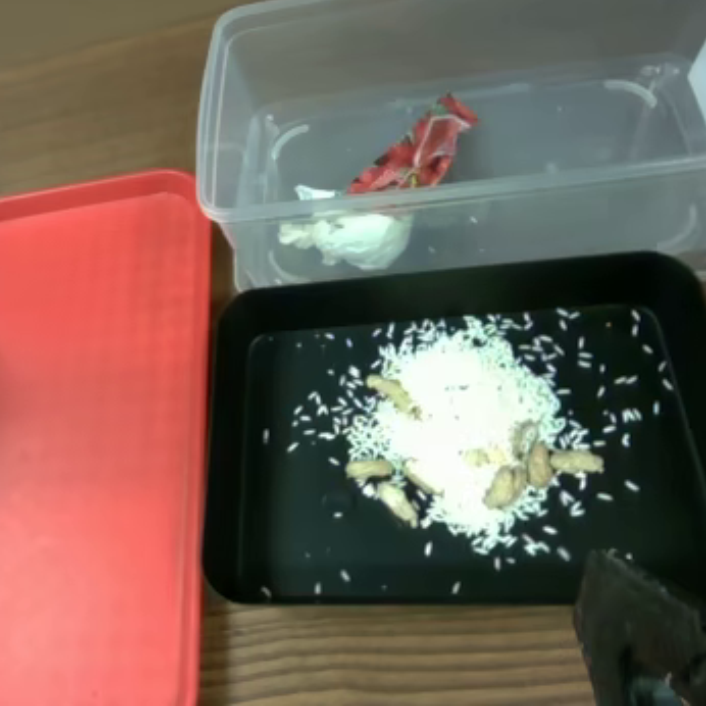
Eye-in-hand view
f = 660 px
Prompt: From the jaws, how far left or right is the red tray at pixel (9, 431)?
Response: left: 17.2 cm

Prompt: left or right for the black tray at pixel (698, 529)
Response: right

Prompt: What distance along the pointing axis separates the jaws from the black tray at pixel (698, 529)?
Response: 18.9 cm

